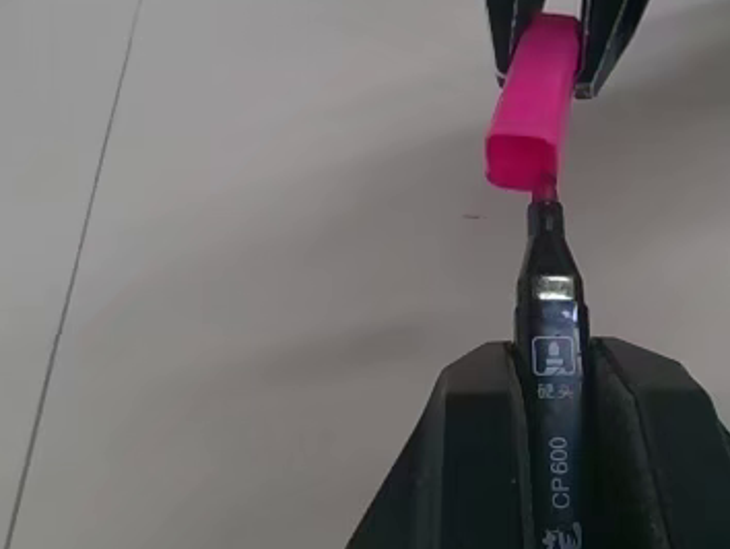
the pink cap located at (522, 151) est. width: 1 cm
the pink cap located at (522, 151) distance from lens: 12 cm
